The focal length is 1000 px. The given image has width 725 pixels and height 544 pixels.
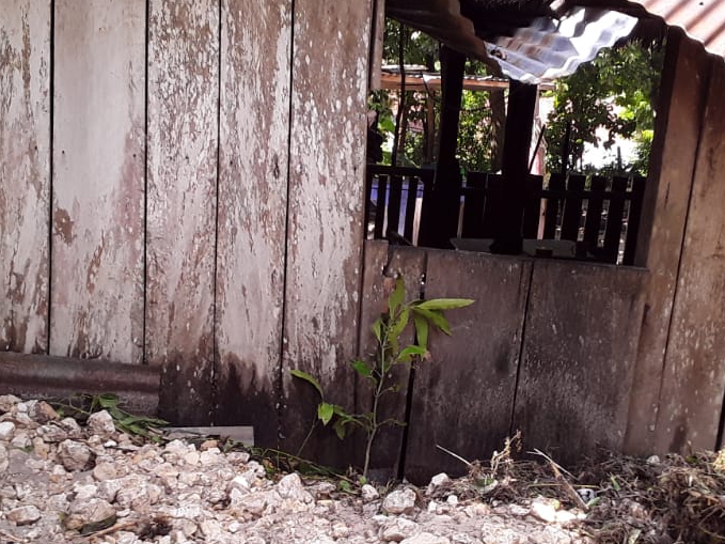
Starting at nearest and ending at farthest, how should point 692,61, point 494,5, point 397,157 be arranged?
1. point 692,61
2. point 494,5
3. point 397,157

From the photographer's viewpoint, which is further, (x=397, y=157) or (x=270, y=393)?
(x=397, y=157)

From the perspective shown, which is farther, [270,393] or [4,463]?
[270,393]

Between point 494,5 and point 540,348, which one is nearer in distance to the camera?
point 540,348

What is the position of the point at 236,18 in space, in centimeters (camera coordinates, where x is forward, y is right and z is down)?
(357, -45, -89)

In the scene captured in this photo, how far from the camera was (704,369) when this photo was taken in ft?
12.5

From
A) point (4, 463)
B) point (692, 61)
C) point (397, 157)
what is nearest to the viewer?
point (4, 463)

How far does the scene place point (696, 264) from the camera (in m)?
3.72

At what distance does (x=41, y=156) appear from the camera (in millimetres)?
3598

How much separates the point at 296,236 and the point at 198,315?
471 mm

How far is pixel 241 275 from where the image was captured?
12.1ft

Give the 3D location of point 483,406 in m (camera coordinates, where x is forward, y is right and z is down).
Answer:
(3.86, 0.47, 0.52)

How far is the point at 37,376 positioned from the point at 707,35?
256cm

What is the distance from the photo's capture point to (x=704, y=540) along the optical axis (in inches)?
124

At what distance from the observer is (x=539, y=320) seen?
3.77m

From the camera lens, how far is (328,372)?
3.79 m

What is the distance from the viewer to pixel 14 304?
367cm

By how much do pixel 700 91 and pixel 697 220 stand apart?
1.53 ft

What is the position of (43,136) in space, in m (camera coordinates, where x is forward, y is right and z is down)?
(3.59, -1.14, -0.48)

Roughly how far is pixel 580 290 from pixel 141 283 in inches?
64.3

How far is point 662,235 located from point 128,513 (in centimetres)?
214

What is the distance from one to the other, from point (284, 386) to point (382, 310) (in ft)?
1.56

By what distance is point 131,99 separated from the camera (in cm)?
359
